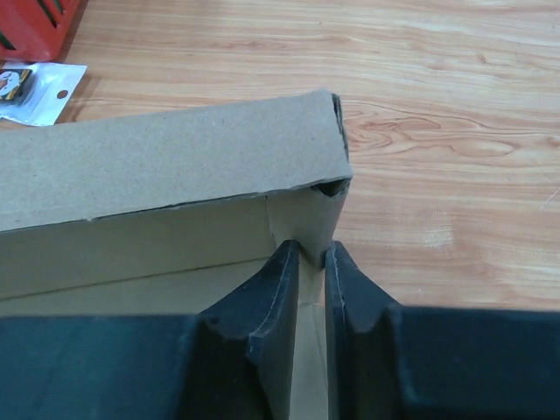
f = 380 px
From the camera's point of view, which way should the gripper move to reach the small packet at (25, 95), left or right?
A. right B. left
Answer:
B
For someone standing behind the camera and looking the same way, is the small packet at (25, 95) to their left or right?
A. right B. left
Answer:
B
